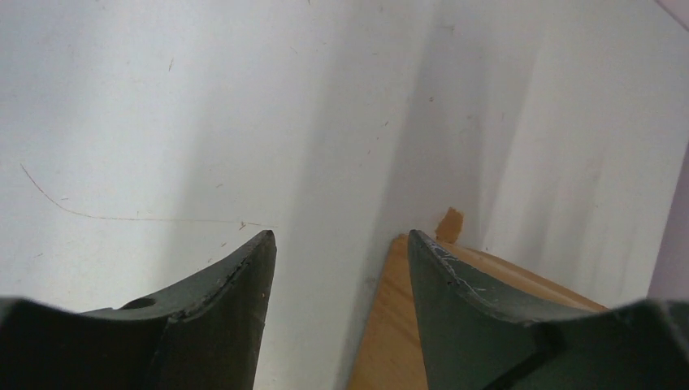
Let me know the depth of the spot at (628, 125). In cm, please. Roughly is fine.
Maybe 51 cm.
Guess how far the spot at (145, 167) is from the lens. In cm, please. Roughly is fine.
Roughly 24 cm.
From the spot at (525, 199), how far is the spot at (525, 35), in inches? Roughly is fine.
About 8 in, straight-line.
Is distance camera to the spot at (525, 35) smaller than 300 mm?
Nope
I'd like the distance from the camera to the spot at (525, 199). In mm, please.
431 mm.
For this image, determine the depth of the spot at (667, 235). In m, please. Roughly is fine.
0.66 m.
